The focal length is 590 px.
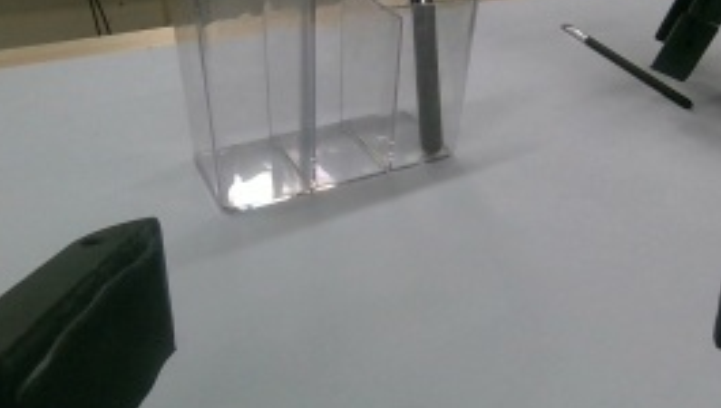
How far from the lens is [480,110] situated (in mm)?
361

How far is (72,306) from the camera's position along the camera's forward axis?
0.223 feet

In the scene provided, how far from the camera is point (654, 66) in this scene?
0.371 meters

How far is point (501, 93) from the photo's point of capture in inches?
14.98

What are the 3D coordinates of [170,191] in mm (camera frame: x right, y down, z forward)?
(-89, -6, 281)

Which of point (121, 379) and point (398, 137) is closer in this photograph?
point (121, 379)

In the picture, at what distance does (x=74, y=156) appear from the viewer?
0.990 ft

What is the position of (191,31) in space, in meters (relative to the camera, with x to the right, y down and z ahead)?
(-0.065, -0.067, 0.230)

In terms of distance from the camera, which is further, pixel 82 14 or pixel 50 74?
pixel 82 14

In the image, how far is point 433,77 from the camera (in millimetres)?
276

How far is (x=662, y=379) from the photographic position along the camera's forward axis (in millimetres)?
203

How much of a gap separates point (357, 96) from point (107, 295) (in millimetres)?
199

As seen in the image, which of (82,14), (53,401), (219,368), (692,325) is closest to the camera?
(53,401)

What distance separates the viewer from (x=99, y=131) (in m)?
0.322

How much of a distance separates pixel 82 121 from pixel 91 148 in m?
0.032

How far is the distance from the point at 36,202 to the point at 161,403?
133mm

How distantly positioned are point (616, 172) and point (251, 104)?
19.5cm
